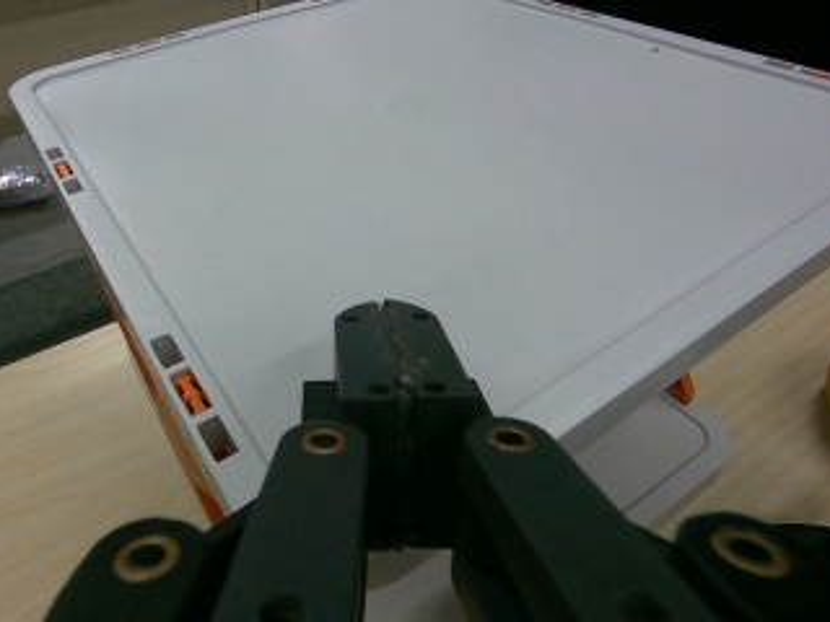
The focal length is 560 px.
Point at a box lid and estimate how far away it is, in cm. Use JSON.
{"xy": [460, 167], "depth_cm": 17.1}
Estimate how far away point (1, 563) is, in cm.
26.4
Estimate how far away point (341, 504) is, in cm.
6.0
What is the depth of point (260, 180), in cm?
17.2
